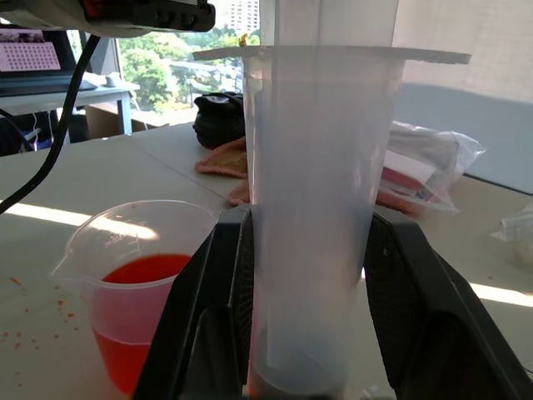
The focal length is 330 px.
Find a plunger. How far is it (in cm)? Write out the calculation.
Pixel: (333, 21)
Edge pixels: (260, 23), (394, 23)
Span in the image = 394 - 260 = 134 px
Real span ~ 2.9 cm
Depth = focal length * real span / span in the image = 330 * 2.9 / 134 = 7.1 cm
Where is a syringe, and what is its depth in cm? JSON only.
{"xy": [321, 208], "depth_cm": 7.9}
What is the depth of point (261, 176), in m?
0.083
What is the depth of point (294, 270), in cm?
8.7
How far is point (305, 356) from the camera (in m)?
0.095
